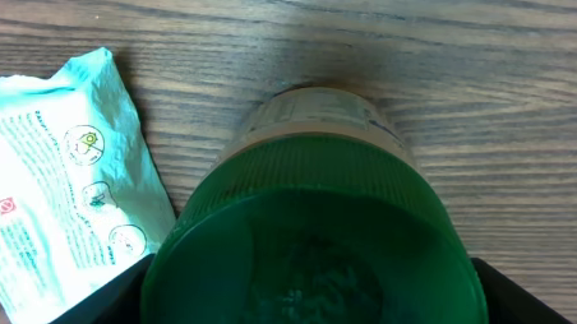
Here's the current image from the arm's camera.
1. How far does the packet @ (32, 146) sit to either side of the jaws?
9.3cm left.
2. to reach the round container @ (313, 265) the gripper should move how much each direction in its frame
0.1cm left / 1.8cm up / 1.5cm back.
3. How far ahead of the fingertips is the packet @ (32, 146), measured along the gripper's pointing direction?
Roughly 4.5cm.
